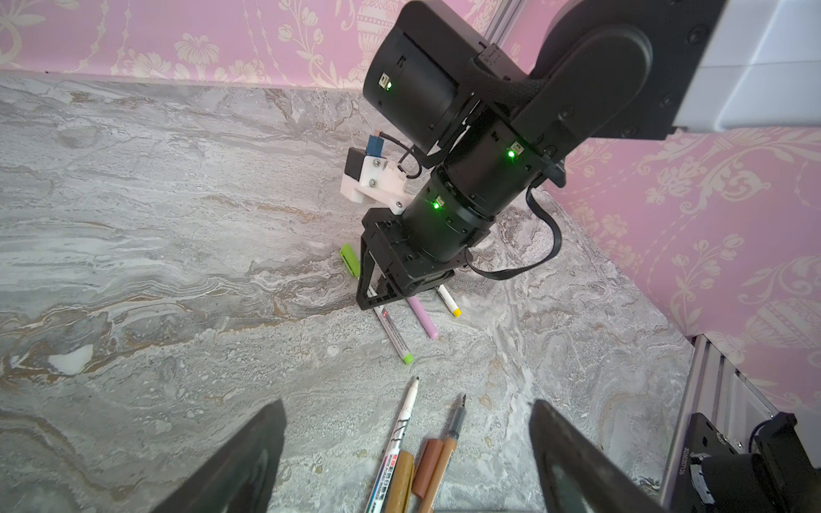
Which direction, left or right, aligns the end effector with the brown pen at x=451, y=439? Right.
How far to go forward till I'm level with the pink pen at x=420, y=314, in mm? 196 millimeters.
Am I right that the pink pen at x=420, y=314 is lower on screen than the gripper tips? No.
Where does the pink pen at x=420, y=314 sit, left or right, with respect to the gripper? Right.
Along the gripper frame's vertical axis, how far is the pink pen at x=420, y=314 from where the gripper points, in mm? Down 115 millimeters.
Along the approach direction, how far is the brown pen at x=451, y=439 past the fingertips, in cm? 9.7 centimeters.
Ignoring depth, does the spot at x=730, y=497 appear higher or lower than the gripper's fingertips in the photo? Lower.
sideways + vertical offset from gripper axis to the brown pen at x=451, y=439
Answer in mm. Right 41 millimeters and down 167 millimeters.
